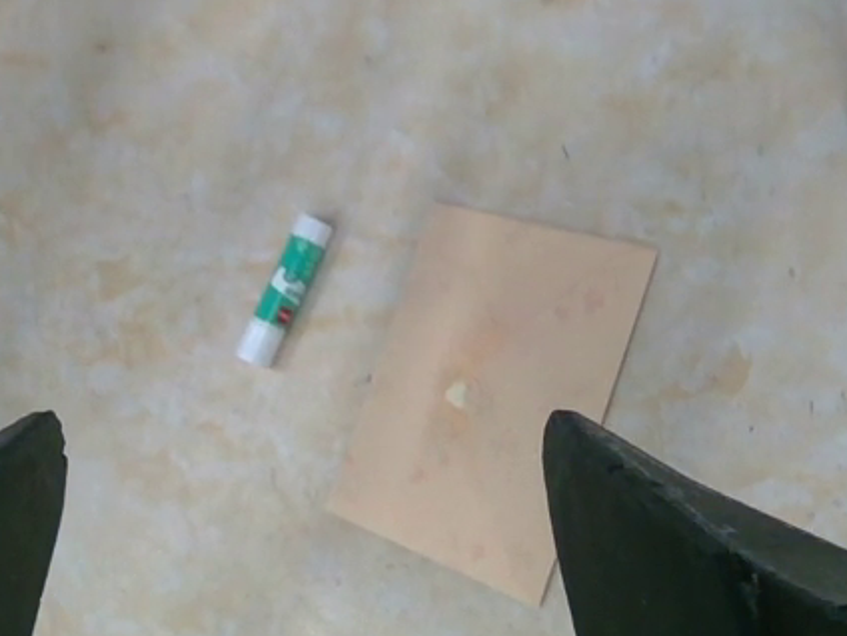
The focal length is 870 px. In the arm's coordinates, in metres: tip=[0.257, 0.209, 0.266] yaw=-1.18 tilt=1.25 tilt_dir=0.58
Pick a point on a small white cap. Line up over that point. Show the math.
Small white cap: at (258, 347)
Going straight down, the gripper lands at: (616, 532)
Error right in the picture ~ -0.167 m
Error up in the picture ~ 0.099 m
Picture right, in the arm's axes = (cos(yaw), sin(yaw)) = (cos(-1.18), sin(-1.18)) = (0.381, -0.925)
Picture up, in the arm's axes = (-sin(yaw), cos(yaw)) = (0.925, 0.381)
Move = error right * picture right + error up * picture up = -0.167 * (0.381, -0.925) + 0.099 * (0.925, 0.381) = (0.028, 0.192) m
Goal = tip + move = (0.257, 0.209) + (0.028, 0.192) = (0.285, 0.401) m
Length of the move = sqrt(0.028**2 + 0.192**2) = 0.194 m
Lined up before the move (within 0.02 m)? 0.194 >= 0.02, so no
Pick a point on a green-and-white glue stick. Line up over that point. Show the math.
Green-and-white glue stick: at (310, 233)
Going straight down, the gripper lands at: (616, 532)
Error right in the picture ~ -0.134 m
Error up in the picture ~ 0.155 m
Picture right, in the arm's axes = (cos(yaw), sin(yaw)) = (cos(-1.18), sin(-1.18)) = (0.381, -0.925)
Picture up, in the arm's axes = (-sin(yaw), cos(yaw)) = (0.925, 0.381)
Move = error right * picture right + error up * picture up = -0.134 * (0.381, -0.925) + 0.155 * (0.925, 0.381) = (0.092, 0.183) m
Goal = tip + move = (0.257, 0.209) + (0.092, 0.183) = (0.349, 0.392) m
Length of the move = sqrt(0.092**2 + 0.183**2) = 0.205 m
Lined up before the move (within 0.02 m)? 0.205 >= 0.02, so no
